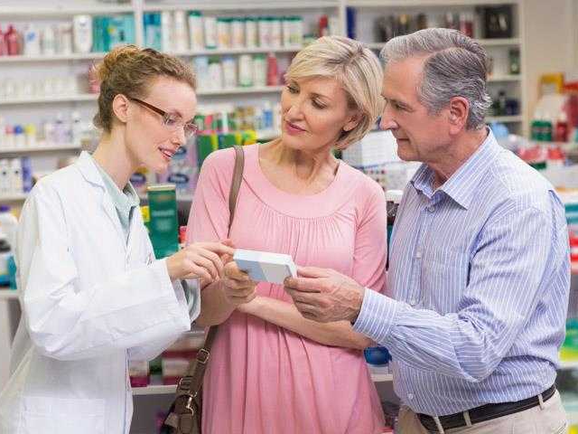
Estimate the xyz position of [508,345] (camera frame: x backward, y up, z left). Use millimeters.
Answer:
(-1848, -261, -445)

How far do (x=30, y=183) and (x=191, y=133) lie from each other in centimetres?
617

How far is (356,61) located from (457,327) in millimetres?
822

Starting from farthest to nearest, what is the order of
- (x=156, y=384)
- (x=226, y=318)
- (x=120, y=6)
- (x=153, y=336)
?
1. (x=120, y=6)
2. (x=156, y=384)
3. (x=226, y=318)
4. (x=153, y=336)

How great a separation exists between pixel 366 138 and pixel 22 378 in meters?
1.84

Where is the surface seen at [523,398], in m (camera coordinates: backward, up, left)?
(-1.95, -0.39, -0.50)

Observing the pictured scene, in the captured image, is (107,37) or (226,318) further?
(107,37)

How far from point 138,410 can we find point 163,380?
32 cm

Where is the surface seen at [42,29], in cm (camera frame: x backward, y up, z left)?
(-796, 164, 215)

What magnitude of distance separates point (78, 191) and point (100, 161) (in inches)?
5.7

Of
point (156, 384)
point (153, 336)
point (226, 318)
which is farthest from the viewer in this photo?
point (156, 384)

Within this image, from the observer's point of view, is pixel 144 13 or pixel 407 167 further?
pixel 144 13

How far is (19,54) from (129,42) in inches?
39.1

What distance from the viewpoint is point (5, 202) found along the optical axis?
26.5 ft

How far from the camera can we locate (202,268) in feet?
6.12

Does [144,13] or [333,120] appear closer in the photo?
[333,120]

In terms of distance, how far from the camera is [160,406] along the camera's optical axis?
331cm

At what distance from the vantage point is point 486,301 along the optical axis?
72.1 inches

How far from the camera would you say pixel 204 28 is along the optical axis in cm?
814

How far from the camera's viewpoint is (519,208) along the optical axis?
6.11ft

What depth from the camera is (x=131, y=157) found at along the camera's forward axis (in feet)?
6.83

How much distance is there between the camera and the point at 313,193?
93.8 inches

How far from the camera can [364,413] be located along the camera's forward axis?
7.80 feet
